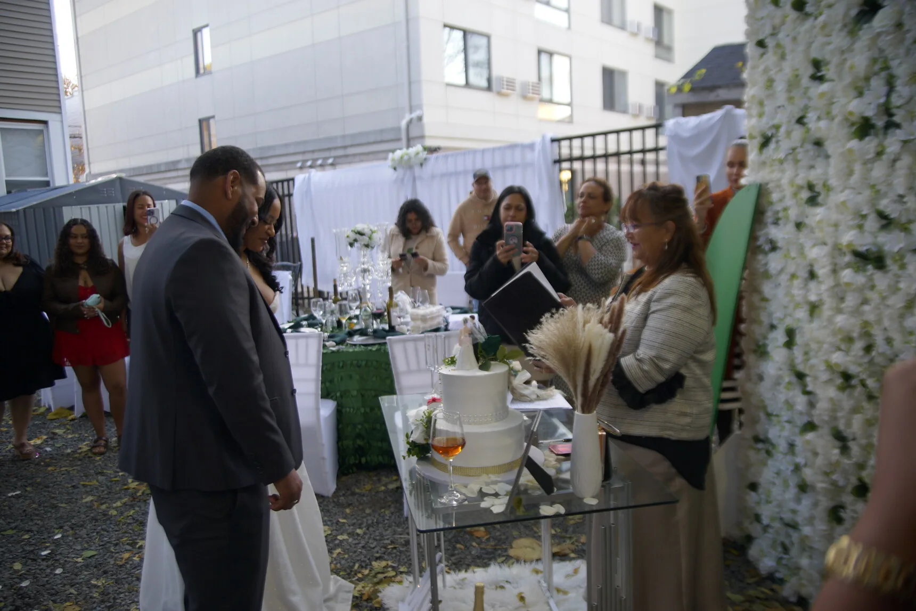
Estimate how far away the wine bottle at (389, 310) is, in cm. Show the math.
Edge pixels: (389, 286), (390, 330)
Real size ~ 31.6 cm
Apparent size = sqrt((390 - 389)**2 + (330 - 286)**2) = 44 px
Focal length ~ 650 px
Depth = focal length * real size / apparent size = 650 * 31.6 / 44 = 466.8 cm
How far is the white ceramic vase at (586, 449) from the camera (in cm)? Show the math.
Edge pixels: (586, 413), (586, 498)
Real size ~ 22.7 cm
Apparent size = 498 - 413 = 85 px
Depth = focal length * real size / apparent size = 650 * 22.7 / 85 = 173.6 cm
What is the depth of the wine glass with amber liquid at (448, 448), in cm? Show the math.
Edge pixels: (447, 411), (448, 506)
Real size ~ 27.0 cm
Apparent size = sqrt((448 - 447)**2 + (506 - 411)**2) = 95 px
Depth = focal length * real size / apparent size = 650 * 27.0 / 95 = 184.7 cm
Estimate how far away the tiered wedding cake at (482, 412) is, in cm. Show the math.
Edge pixels: (477, 368), (490, 474)
Real size ~ 31.2 cm
Apparent size = sqrt((490 - 477)**2 + (474 - 368)**2) = 107 px
Depth = focal length * real size / apparent size = 650 * 31.2 / 107 = 189.5 cm
